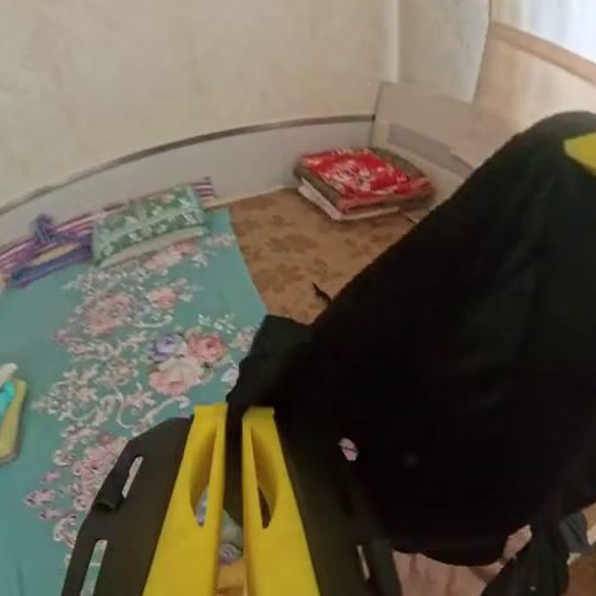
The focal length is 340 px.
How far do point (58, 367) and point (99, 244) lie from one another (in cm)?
89.1

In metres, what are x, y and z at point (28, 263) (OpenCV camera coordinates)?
(-1.794, -0.377, 1.945)

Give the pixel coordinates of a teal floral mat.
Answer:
(49,449)

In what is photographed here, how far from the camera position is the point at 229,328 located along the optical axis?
1466 millimetres

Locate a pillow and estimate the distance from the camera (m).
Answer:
(147, 225), 1.968 m

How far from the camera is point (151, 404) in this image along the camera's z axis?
114.6 cm

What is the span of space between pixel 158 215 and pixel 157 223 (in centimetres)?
5.6

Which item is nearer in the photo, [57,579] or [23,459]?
[57,579]

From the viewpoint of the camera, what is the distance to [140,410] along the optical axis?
44.25 inches

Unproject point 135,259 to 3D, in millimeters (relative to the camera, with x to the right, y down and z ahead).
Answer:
(-959, -278, 1969)

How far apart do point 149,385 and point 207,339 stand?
1.051ft

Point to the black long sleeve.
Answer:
[477,351]

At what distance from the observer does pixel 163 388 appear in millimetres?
1206

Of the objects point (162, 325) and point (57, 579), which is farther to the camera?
point (162, 325)

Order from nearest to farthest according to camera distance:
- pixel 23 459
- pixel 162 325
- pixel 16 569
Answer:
pixel 16 569 → pixel 23 459 → pixel 162 325

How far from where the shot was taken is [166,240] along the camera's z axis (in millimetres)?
2053

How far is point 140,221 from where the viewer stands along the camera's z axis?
1.968m

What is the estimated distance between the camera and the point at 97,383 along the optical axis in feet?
4.029

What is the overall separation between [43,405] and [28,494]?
417 millimetres

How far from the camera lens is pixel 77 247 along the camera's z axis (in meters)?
2.045
